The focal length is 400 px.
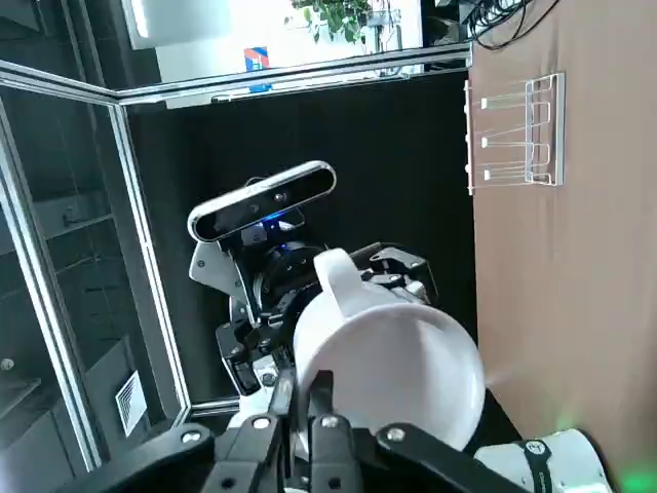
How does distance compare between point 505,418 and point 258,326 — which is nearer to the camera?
point 258,326

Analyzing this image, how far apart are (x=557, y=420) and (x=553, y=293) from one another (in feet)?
1.07

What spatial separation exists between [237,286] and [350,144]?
109.7 centimetres

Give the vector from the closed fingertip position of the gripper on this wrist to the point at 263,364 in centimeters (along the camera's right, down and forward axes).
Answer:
(-3.2, 1.7, 8.9)

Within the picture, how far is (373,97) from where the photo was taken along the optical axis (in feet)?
4.22

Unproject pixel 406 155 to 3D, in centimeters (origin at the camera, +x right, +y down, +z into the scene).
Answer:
(25.4, -30.9, 132.5)

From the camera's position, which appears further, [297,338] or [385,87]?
[385,87]

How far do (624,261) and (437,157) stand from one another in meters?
0.73

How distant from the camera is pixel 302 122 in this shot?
129.8 cm

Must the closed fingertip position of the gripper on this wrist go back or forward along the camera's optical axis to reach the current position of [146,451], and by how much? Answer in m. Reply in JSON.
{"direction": "back", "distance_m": 0.057}

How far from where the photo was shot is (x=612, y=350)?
2.450 feet

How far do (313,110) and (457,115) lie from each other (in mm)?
473

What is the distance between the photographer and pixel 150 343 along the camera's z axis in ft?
4.88

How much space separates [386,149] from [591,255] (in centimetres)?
72.1

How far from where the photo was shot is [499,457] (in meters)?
0.85

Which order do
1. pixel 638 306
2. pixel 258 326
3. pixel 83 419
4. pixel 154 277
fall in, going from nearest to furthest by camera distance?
pixel 258 326 → pixel 638 306 → pixel 83 419 → pixel 154 277

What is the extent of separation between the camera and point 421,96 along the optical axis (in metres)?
1.29

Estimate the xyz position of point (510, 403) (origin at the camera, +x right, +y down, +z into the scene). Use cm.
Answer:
(57.9, 49.6, 126.4)

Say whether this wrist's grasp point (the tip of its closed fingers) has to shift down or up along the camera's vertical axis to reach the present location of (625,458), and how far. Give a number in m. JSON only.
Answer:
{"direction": "down", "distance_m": 0.344}

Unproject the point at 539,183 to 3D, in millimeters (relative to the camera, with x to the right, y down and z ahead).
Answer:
(491, -152, 925)

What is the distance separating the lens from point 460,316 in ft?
4.83

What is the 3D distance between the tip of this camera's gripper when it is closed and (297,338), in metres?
0.04

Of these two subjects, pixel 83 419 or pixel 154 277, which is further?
pixel 154 277

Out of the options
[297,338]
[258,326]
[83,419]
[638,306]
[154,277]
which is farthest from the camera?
[154,277]

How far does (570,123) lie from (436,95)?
1.877ft

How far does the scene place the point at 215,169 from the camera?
132.6 centimetres

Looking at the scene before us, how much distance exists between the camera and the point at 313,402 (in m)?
0.12
